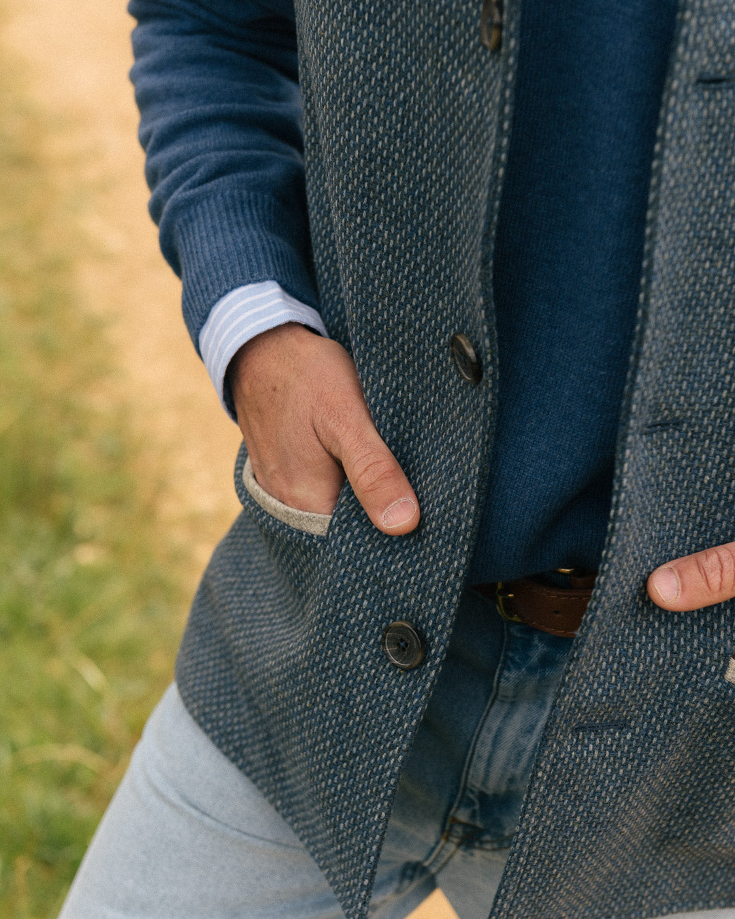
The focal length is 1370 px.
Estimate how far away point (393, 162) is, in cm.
81.4
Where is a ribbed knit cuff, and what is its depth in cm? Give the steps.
Location: (238, 252)
Opposite edges: (181, 265), (307, 235)
Size in the image = √((307 - 181)² + (265 - 235)²) = 130 px
Real size ≈ 9.4 cm
Distance = focal length · real size / size in the image = 1370 · 9.4 / 130 = 99.1 cm
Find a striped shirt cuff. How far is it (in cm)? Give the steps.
Location: (247, 325)
Opposite edges: (205, 364), (286, 292)
Size in the image = √((286 - 205)² + (364 - 292)²) = 108 px
Real size ≈ 7.6 cm
Distance = focal length · real size / size in the image = 1370 · 7.6 / 108 = 96.4 cm
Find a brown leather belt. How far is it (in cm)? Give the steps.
Location: (543, 601)
Opposite edges: (473, 587), (588, 603)
Size in the image = √((588 - 473)² + (603 - 587)²) = 116 px
Real size ≈ 7.7 cm
Distance = focal length · real size / size in the image = 1370 · 7.7 / 116 = 90.9 cm
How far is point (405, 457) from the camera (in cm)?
86.6
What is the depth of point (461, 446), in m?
0.818
